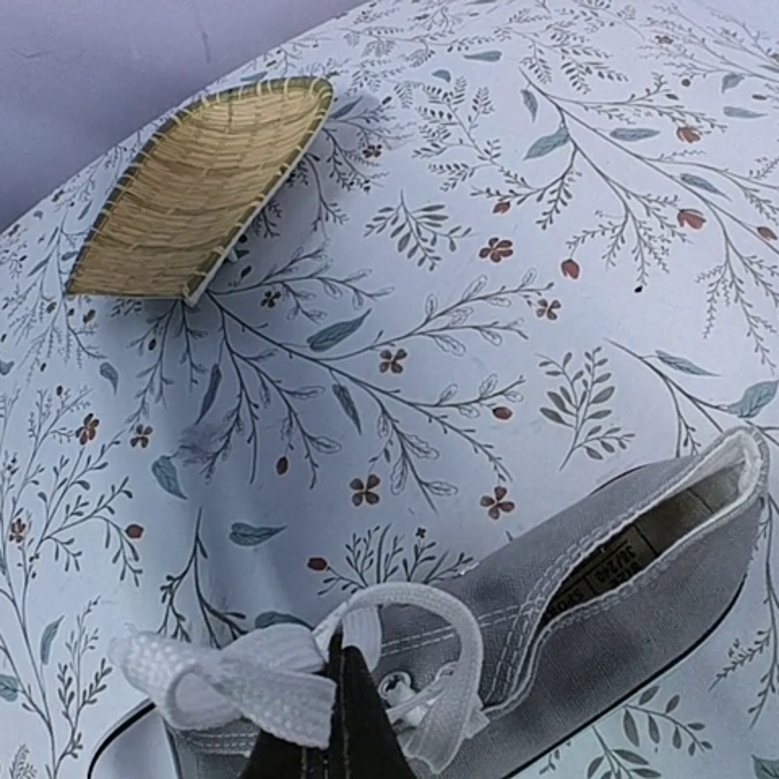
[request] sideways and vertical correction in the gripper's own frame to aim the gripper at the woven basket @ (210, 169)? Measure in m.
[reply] Left 0.081 meters and up 0.068 meters
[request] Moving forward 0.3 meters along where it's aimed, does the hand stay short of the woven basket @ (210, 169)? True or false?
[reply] True
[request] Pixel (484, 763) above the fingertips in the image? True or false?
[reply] False
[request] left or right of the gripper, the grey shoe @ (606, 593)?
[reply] Right
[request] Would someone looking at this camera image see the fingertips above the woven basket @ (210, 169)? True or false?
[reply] False
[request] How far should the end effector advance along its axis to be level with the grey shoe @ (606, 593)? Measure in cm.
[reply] ~2.8 centimeters
